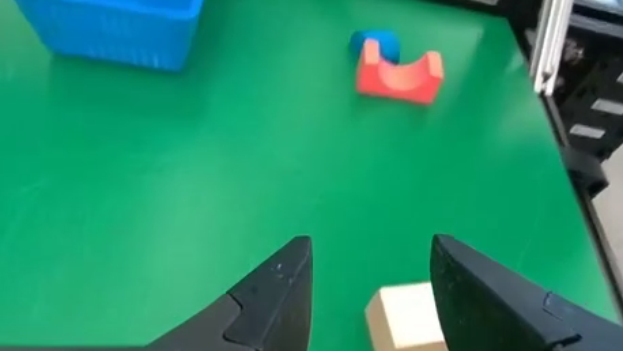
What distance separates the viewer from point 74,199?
24.5 cm

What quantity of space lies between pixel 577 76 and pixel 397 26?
251 mm

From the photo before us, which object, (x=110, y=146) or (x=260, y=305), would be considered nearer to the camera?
(x=260, y=305)

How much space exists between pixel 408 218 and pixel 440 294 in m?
0.187

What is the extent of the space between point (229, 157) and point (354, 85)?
12.5 cm

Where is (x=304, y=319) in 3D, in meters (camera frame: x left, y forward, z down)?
(0.002, 0.092, 0.030)

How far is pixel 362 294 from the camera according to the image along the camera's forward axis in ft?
0.789

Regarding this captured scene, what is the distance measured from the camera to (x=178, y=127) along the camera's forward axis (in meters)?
0.291

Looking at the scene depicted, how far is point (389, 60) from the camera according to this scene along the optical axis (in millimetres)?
354

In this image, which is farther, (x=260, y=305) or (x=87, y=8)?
(x=87, y=8)

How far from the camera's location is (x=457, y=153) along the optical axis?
12.71 inches

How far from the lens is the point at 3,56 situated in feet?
0.985

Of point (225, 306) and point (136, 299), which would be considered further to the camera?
point (136, 299)

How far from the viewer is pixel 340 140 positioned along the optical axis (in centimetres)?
31.0

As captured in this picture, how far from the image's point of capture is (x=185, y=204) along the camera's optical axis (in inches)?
10.08

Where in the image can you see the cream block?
(407,323)

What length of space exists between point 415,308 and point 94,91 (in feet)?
0.798

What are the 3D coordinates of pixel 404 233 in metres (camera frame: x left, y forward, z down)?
(-0.058, 0.270, 0.036)
